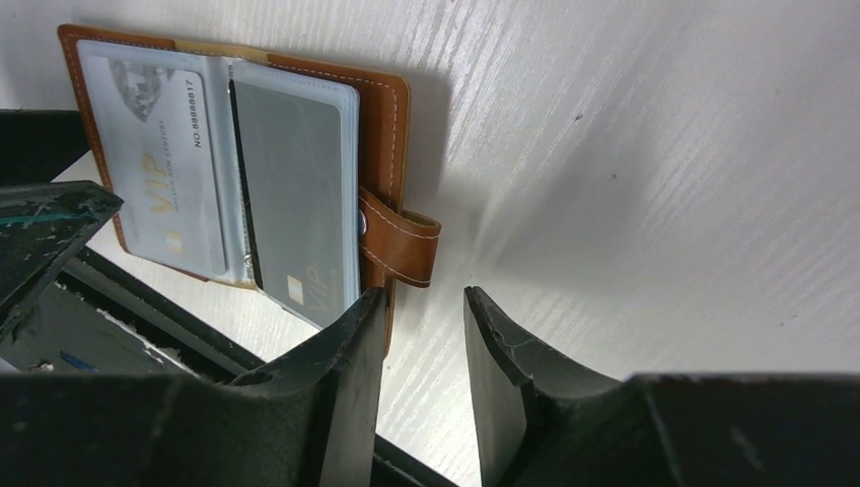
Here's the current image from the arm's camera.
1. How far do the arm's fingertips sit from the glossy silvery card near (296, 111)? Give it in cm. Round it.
7 cm
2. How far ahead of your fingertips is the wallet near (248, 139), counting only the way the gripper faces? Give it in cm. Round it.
4 cm
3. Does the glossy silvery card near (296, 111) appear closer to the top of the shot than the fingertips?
Yes
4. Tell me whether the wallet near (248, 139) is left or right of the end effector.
Left
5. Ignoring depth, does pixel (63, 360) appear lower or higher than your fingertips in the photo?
Lower
